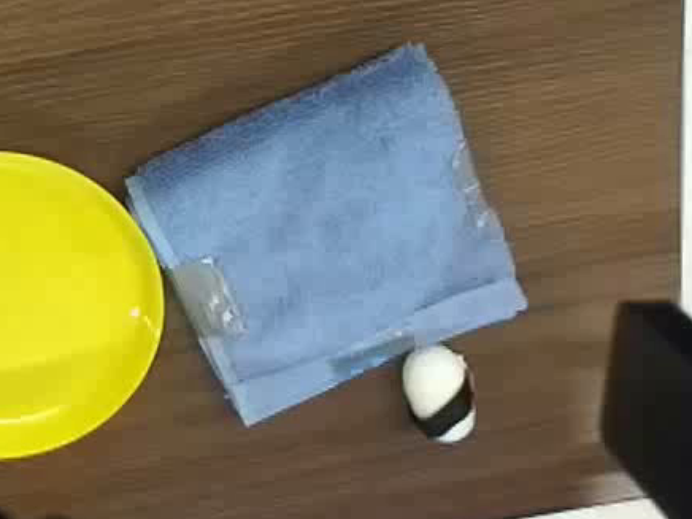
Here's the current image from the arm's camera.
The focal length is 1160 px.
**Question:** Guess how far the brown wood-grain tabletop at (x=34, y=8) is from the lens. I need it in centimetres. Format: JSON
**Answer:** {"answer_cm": 56.2}

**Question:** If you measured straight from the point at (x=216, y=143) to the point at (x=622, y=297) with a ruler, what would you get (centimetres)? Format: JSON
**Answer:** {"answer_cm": 25.4}

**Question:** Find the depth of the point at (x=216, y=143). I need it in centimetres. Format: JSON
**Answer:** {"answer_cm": 60.7}

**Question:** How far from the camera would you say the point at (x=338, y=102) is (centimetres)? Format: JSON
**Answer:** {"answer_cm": 61.2}

